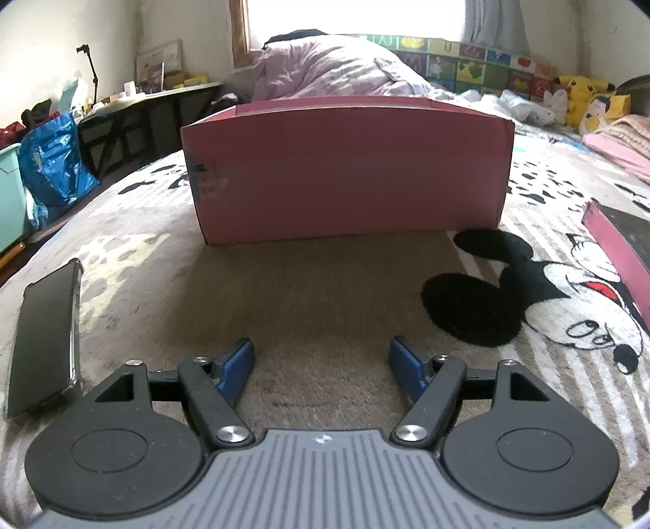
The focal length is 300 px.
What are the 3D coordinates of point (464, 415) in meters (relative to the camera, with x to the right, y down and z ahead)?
(0.064, 0.064, 0.114)

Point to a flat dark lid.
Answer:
(622, 244)

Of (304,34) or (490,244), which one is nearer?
(490,244)

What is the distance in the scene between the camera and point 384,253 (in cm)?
23.0

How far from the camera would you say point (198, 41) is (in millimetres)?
1384

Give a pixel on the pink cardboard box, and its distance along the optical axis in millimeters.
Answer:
(349,171), 224 millimeters

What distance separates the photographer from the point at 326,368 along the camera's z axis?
0.147 metres

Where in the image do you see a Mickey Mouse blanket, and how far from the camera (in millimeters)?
[540, 293], 178 millimeters

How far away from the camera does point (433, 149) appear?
21.5 cm

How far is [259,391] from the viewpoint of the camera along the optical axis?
13.6 centimetres

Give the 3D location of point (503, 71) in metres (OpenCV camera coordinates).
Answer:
(1.052, -1.157, 1.244)

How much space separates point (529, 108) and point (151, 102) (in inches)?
68.59

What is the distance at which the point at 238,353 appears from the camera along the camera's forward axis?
126 mm

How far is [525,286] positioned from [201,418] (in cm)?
21.8

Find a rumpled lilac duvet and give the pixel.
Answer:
[333,65]

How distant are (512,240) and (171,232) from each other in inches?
12.99

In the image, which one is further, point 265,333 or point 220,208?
point 220,208

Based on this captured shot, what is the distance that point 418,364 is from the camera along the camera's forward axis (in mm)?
108

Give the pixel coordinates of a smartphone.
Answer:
[43, 338]

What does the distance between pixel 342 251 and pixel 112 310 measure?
0.601ft

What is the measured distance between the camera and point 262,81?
1.134 m

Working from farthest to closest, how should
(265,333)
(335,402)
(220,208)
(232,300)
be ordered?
(220,208) > (232,300) > (265,333) > (335,402)
